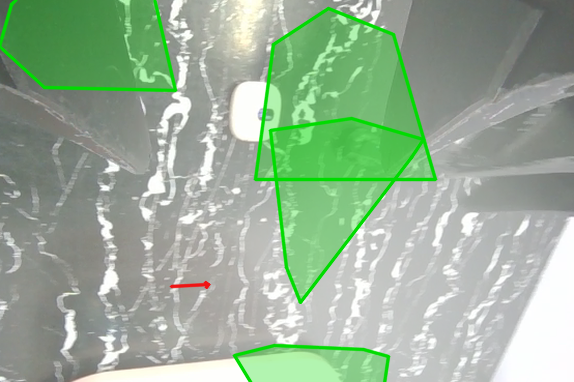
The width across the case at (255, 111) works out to 1.9 in.
